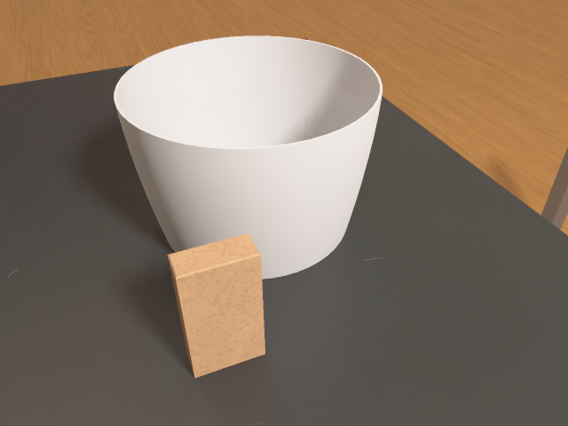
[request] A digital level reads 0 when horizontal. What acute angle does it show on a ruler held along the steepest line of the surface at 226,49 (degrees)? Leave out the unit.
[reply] 88
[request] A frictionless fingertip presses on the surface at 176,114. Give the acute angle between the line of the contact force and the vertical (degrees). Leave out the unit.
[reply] 83
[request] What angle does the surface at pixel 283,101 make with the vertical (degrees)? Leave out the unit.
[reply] 7
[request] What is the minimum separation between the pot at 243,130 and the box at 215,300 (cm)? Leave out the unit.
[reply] 3.2
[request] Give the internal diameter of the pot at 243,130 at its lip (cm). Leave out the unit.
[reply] 16.6
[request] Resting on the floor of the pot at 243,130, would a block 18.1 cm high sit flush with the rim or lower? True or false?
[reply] False
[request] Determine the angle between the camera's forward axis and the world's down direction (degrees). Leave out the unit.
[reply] 52
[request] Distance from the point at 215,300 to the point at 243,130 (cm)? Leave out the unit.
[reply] 21.5
